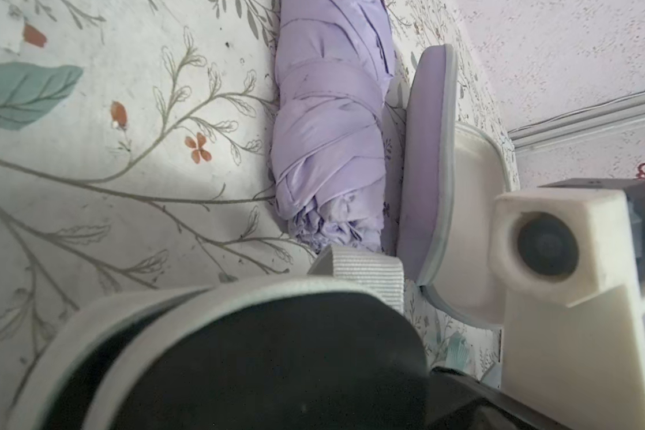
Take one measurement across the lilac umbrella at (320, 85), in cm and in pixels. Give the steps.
True size ≈ 5.6 cm
Edges: (275, 82), (388, 91)
Apparent size = √((388 - 275)² + (91 - 82)²) = 113 px
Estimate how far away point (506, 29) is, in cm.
63.6
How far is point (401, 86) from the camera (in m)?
0.321
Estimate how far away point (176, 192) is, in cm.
13.4
